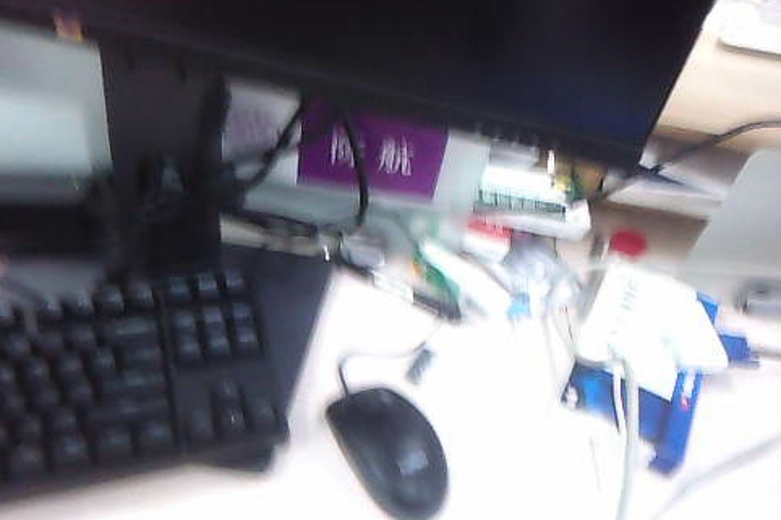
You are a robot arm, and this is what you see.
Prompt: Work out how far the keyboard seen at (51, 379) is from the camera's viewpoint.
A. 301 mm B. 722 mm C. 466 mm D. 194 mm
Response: C.

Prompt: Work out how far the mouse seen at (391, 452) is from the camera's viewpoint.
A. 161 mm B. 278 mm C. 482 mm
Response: C.

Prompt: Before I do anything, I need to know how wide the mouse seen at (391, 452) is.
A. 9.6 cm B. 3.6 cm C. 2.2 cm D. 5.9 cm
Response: D.

